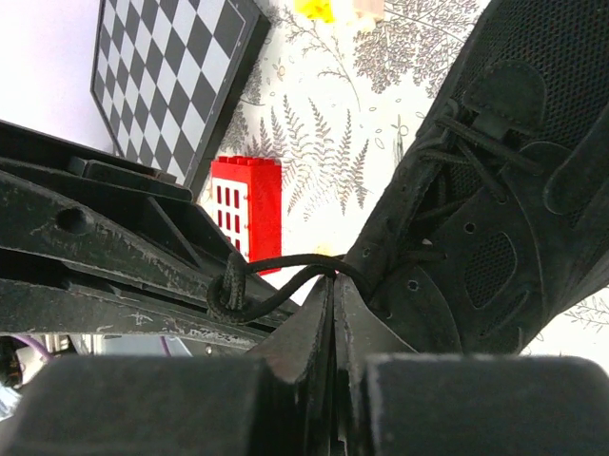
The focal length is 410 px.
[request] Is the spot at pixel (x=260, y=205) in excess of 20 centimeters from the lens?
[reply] yes
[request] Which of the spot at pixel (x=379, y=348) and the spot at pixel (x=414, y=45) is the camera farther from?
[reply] the spot at pixel (x=414, y=45)
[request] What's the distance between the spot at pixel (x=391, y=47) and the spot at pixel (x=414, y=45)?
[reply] around 1.7 centimeters
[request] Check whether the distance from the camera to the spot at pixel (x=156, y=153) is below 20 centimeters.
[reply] no
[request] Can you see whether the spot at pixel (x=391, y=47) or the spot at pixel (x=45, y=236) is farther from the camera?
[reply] the spot at pixel (x=391, y=47)
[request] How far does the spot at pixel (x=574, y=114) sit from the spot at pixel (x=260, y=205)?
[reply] around 25.5 centimeters
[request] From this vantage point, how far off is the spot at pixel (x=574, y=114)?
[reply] around 13.0 centimeters
